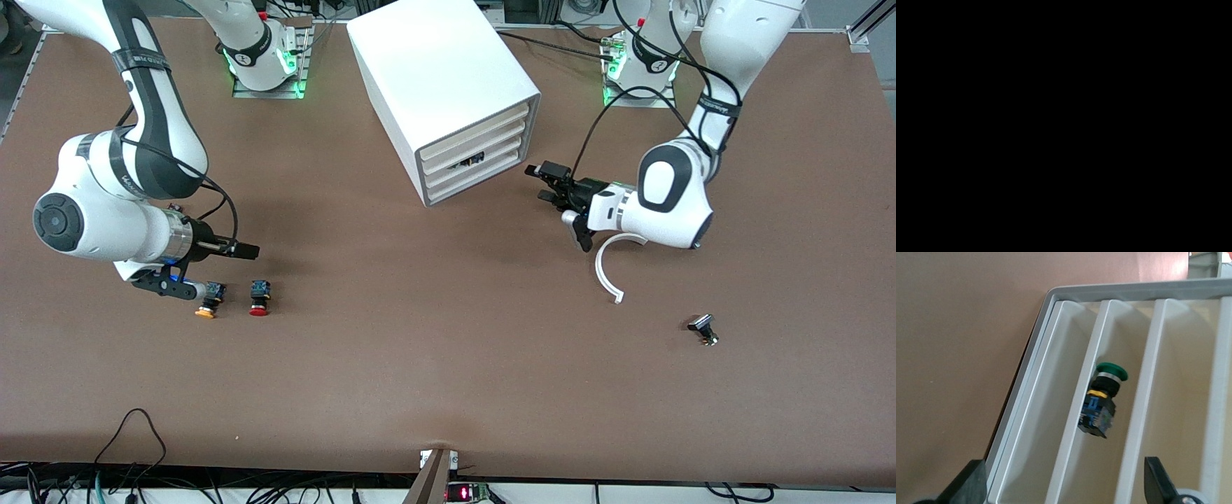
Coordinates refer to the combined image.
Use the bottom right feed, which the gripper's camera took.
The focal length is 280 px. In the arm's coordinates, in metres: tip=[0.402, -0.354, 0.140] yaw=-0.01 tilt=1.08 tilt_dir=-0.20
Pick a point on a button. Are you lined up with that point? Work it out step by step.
Button: at (1100, 399)
Going straight down, the gripper lands at: (917, 416)
Offset right in the image ≈ 0.127 m
Offset up in the image ≈ -0.013 m (as if seen from straight overhead; perspective puts the point's pixel above the landing spot)
Image right, in the arm's axes = (cos(yaw), sin(yaw)) = (cos(-0.01), sin(-0.01)) = (1.000, -0.010)
Image up, in the arm's axes = (-sin(yaw), cos(yaw)) = (0.010, 1.000)
Move = offset right × image right + offset up × image up = 0.127 × (1.000, -0.010) + (-0.013) × (0.010, 1.000) = (0.127, -0.014) m
New position = tip + move = (0.402, -0.354) + (0.127, -0.014) = (0.529, -0.368) m
Length of the move = √(0.127² + (-0.014)²) = 0.128 m
Lined up (within 0.02 m)? 0.128 ≥ 0.02, so no
